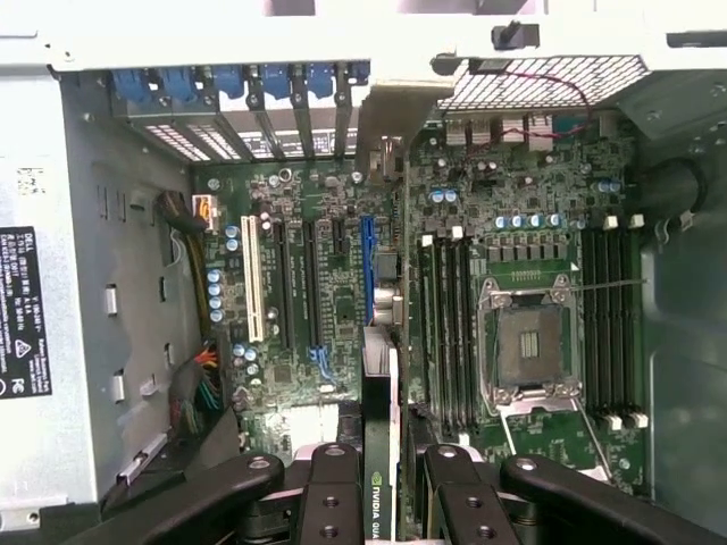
### Guess how far the green motherboard at pixel (x=329, y=341) is from the lens.
321 millimetres

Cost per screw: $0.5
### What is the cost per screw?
$0.5

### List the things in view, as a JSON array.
["computer case", "motherboard", "graphics card", "CPU socket", "memory slots", "expansion slots", "cables", "gripper fingers"]

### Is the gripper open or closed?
The gripper is closed on a card.

### Checking: how far is the spot at (x=457, y=341) from my camera right now?
327 millimetres

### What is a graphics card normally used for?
Rendering images for a display

